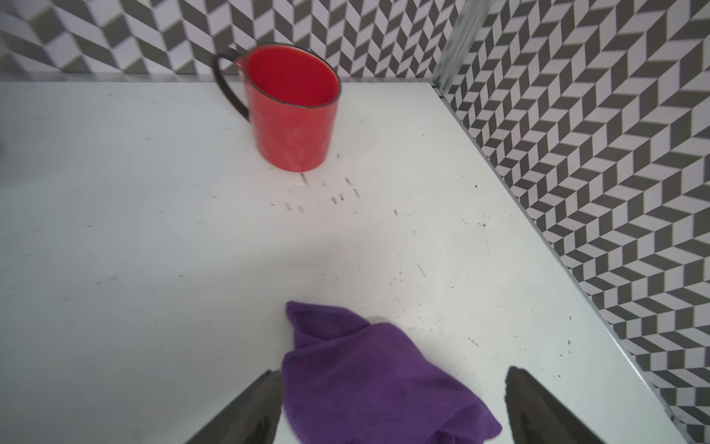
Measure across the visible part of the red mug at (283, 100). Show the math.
True span ≈ 10.4 cm
Edge pixels: (250, 121), (333, 70)
Span in pixels = sqrt((333 - 250)^2 + (121 - 70)^2) = 97 px
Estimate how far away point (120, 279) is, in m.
0.198
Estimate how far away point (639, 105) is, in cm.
31.7
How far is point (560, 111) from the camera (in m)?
0.385
